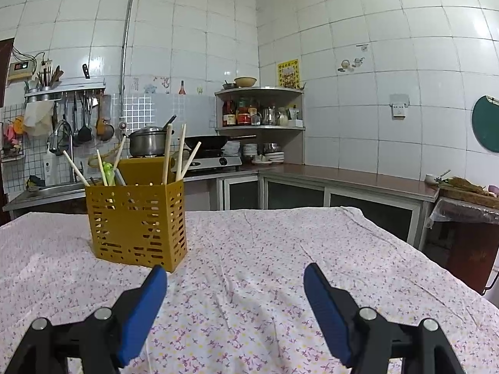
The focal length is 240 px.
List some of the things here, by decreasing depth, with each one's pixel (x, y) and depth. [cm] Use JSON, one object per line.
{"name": "red sauce jar", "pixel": [243, 119], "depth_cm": 187.9}
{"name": "metal kettle", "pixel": [269, 115], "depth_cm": 182.9}
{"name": "yellow bowl", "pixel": [245, 81], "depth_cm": 174.8}
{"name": "black frying pan", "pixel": [208, 142], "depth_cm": 153.0}
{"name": "gas stove", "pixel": [199, 165], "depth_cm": 139.1}
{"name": "silver cooking pot", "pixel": [147, 141], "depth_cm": 128.8}
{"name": "yellow plastic utensil basket", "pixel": [141, 224], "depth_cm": 33.3}

